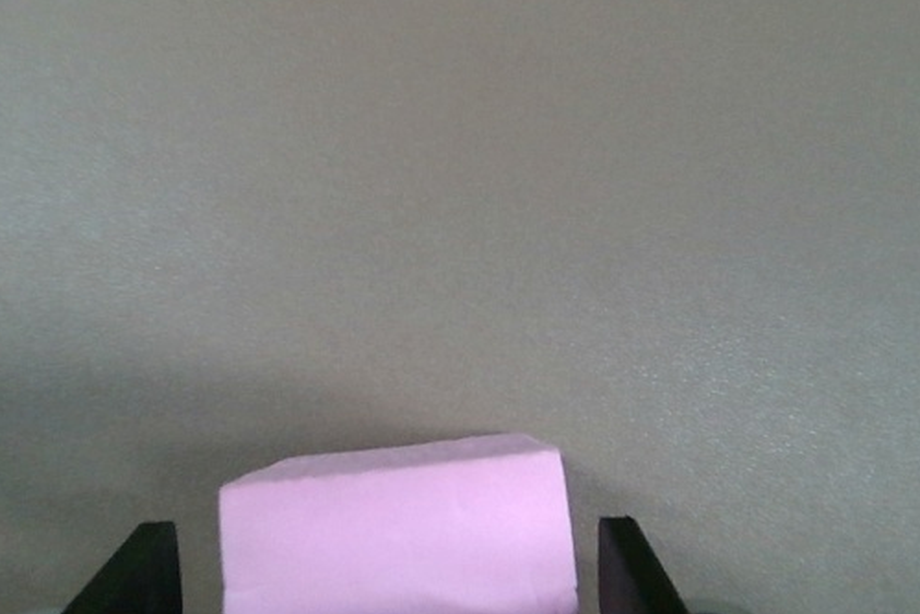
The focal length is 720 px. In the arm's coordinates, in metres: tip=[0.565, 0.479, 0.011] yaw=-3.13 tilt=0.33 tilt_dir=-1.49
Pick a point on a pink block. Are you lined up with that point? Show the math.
Pink block: at (391, 574)
Spot straight below the gripper: (390, 531)
Error right in the picture ≈ 0.004 m
Error up in the picture ≈ -0.001 m
Picture right, in the arm's axes = (cos(yaw), sin(yaw)) = (cos(-3.13), sin(-3.13)) = (-1.000, -0.012)
Picture up, in the arm's axes = (-sin(yaw), cos(yaw)) = (0.012, -1.000)
Move = error right · picture right + error up · picture up = 0.004 · (-1.000, -0.012) + (-0.001) · (0.012, -1.000) = (-0.004, 0.001) m
Goal = tip + move = (0.565, 0.479) + (-0.004, 0.001) = (0.561, 0.480) m
Length of the move = √((-0.004)² + 0.001²) = 0.004 m
Lined up (within 0.02 m)? 0.004 < 0.02, so yes
